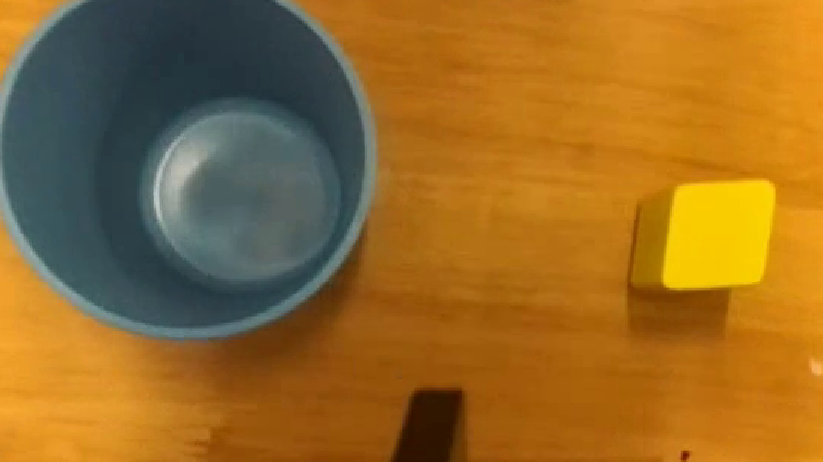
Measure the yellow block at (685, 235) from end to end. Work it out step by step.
Physical size ≈ 4.1 cm
Edge pixels: (633, 235), (770, 235)
Size in pixels = 770 − 633 = 137 px
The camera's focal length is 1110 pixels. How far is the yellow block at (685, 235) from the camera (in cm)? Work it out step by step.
Depth = focal length × physical size / size in pixels = 1110 × 4.1 / 137 = 33.2 cm
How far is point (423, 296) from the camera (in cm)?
32.7
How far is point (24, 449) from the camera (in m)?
0.31
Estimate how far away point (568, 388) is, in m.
0.33
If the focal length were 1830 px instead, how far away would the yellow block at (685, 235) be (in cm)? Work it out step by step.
Depth = focal length × physical size / size in pixels = 1830 × 4.1 / 137 = 54.8 cm
